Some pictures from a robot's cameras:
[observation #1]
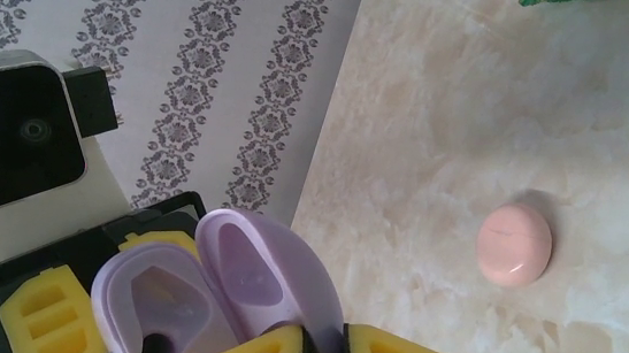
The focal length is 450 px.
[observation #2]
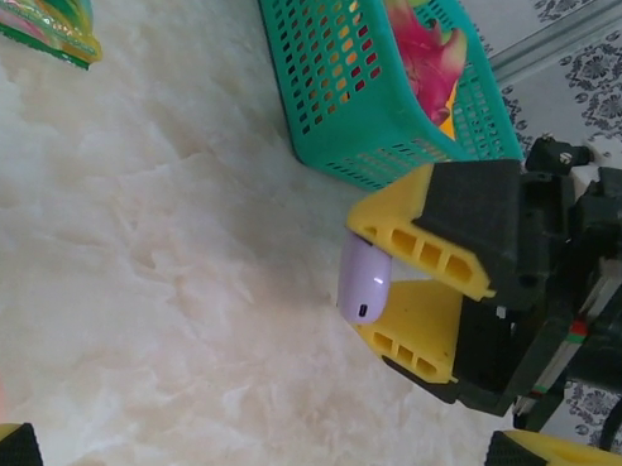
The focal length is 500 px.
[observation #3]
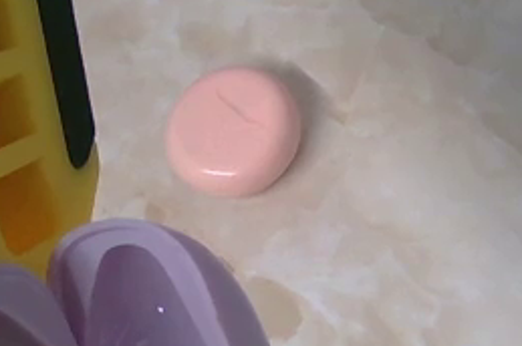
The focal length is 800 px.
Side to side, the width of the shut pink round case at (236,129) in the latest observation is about 48 mm.
